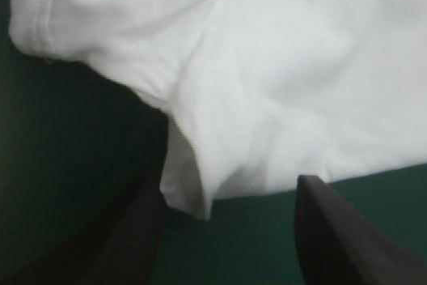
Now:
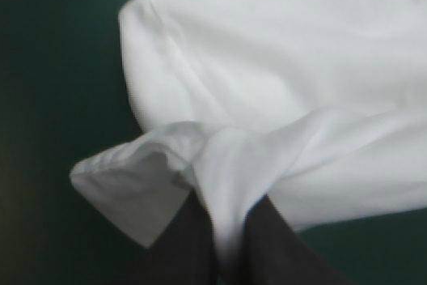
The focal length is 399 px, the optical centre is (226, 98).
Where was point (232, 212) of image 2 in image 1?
moved
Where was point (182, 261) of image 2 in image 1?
on the gripper
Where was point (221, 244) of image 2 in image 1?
moved
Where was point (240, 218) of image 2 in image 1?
moved
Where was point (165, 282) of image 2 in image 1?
on the gripper
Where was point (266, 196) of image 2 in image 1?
on the gripper
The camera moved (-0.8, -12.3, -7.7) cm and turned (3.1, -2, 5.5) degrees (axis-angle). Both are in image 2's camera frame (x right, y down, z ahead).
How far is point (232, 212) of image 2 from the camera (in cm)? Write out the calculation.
Match in image 1: it moved, so can't triangulate
Depth ≈ 9.3 cm
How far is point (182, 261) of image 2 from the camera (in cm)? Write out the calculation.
Match in image 1: it moves with the camera, so can't triangulate
Depth ≈ 7.3 cm
